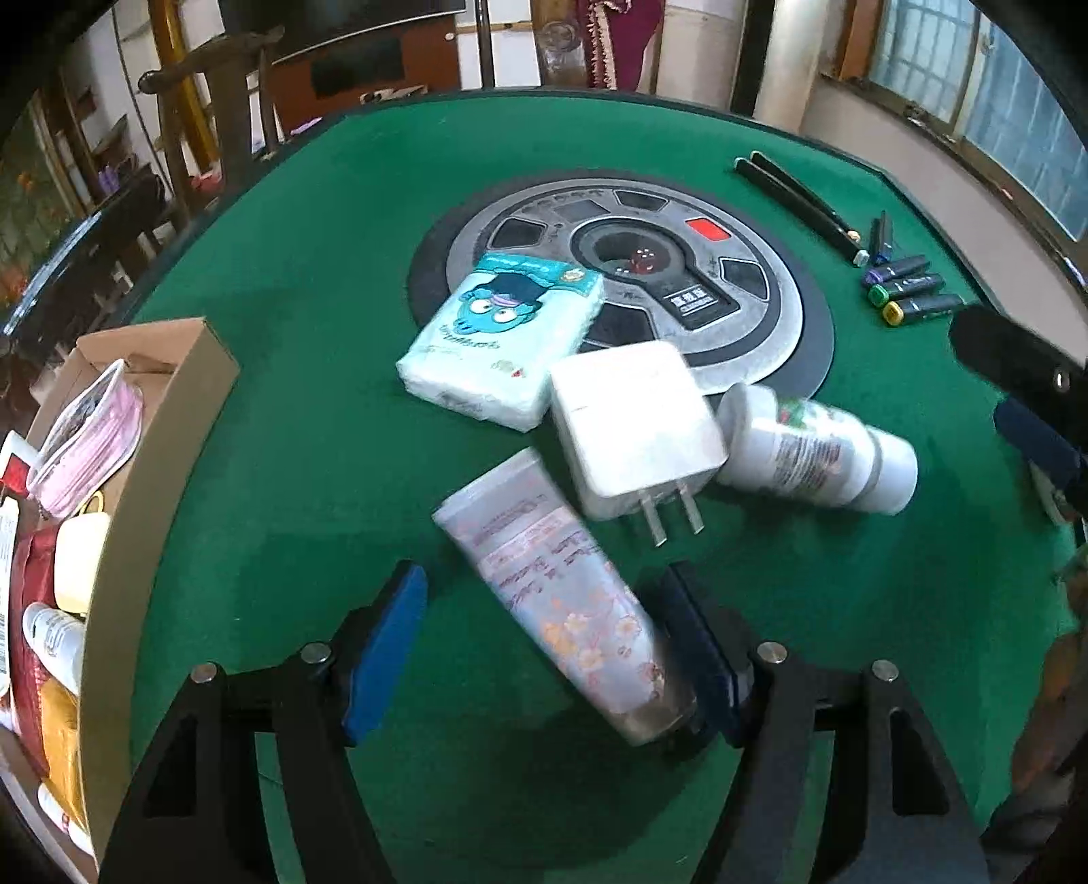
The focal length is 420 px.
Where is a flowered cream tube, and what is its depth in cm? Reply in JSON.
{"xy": [565, 599], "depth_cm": 10.6}
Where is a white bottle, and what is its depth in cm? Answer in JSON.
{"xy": [817, 448], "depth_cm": 10.7}
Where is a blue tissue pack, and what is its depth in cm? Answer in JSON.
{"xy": [500, 339], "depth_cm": 14.2}
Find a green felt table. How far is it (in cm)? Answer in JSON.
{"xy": [286, 475], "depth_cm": 14.0}
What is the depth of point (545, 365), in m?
0.14
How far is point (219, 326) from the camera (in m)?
0.19
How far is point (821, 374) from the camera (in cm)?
16.2
